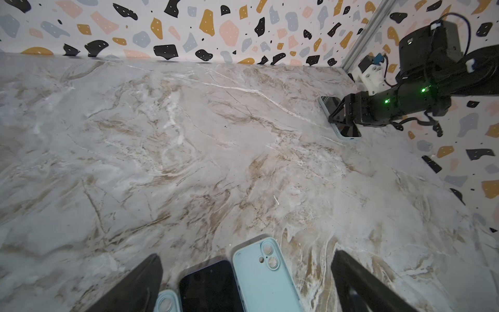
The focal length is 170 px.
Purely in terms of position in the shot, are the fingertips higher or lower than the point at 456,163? lower
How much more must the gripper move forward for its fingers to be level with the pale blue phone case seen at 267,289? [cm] about 8.4 cm
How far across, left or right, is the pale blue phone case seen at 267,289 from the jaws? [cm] right: 3.2 cm
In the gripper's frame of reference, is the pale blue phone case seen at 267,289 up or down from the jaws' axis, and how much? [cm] down: 16.8 cm
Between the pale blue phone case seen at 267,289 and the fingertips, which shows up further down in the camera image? the pale blue phone case seen at 267,289
